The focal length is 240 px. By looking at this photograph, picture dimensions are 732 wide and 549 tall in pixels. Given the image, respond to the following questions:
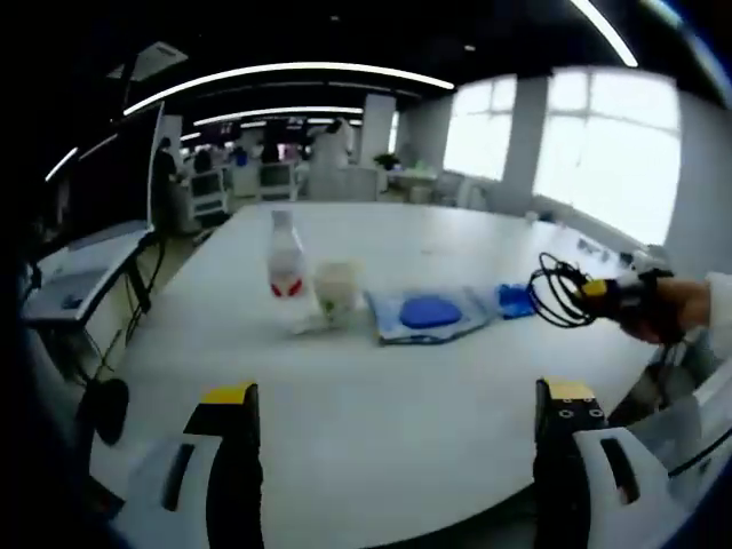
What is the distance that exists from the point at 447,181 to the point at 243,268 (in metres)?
3.057

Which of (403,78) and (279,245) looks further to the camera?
(403,78)

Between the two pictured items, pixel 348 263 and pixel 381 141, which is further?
pixel 381 141

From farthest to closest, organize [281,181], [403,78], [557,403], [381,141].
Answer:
[381,141]
[403,78]
[281,181]
[557,403]

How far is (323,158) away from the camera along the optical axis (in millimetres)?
2332

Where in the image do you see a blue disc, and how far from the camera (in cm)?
(431,312), 39.2 cm

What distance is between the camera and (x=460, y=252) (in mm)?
685

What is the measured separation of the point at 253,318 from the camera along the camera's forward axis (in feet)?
1.122

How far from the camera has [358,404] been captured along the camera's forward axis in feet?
0.804

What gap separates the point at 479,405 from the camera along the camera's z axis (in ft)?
0.826

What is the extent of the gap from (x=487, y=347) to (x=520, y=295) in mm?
185

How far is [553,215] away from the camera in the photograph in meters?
2.162

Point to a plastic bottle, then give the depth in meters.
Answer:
(285,256), 0.273 meters

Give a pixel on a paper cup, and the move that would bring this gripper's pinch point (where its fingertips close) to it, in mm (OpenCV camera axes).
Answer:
[335,288], offset (-68, -41, 189)

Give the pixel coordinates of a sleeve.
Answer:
[714,332]

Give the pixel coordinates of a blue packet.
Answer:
(517, 300)

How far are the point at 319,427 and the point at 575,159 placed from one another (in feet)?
9.502

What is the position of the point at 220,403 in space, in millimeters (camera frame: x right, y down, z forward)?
(-72, 52, 75)

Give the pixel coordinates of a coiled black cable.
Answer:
(561, 292)

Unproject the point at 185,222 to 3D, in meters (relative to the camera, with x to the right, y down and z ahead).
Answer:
(-2.856, -0.831, 2.428)

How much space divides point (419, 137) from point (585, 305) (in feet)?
18.026

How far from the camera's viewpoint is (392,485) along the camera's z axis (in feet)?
0.540

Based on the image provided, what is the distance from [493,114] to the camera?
271.2 centimetres
